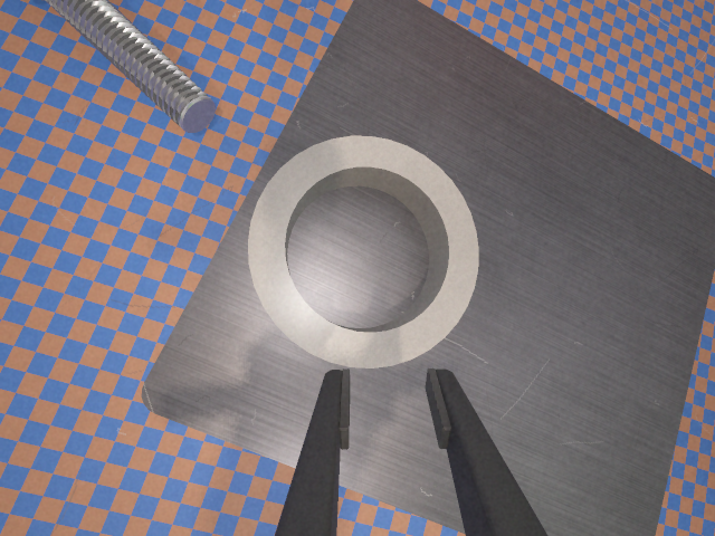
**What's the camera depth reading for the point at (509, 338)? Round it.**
17cm.

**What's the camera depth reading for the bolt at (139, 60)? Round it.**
13cm.

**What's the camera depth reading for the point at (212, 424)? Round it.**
14cm.

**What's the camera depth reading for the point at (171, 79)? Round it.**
14cm.

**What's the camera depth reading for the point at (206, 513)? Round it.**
14cm.

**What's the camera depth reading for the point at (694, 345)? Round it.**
20cm.

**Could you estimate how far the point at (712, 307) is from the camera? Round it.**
20cm.

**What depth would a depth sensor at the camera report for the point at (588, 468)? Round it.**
17cm.

